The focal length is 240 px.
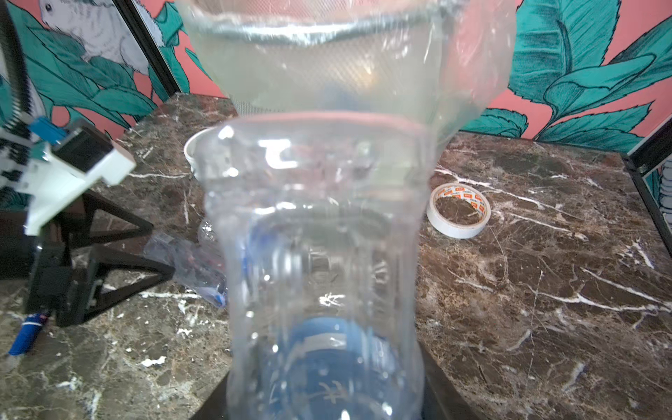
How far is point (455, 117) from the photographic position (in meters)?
0.183

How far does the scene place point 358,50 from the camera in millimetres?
143

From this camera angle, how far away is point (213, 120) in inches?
24.75

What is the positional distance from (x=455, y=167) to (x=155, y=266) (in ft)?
1.628

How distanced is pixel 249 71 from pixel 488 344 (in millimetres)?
366

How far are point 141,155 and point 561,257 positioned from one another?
33.19 inches

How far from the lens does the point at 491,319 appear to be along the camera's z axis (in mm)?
303

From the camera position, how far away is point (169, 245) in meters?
0.337

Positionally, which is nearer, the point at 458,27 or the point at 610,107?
the point at 458,27

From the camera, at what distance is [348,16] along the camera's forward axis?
135 millimetres

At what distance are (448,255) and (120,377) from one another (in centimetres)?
46.7

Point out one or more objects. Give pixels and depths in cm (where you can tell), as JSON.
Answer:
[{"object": "tape roll", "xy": [459, 210], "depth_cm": 40.3}, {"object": "clear blue-labelled bottle", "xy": [320, 254]}]

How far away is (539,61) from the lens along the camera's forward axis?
43.2cm

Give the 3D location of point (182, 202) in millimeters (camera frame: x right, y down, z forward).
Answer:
(-296, -26, 463)

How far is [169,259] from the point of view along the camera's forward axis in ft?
1.085

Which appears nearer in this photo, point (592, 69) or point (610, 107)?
point (592, 69)

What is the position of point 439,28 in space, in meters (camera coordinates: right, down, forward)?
(0.065, -0.109, 0.145)

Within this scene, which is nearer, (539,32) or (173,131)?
(539,32)
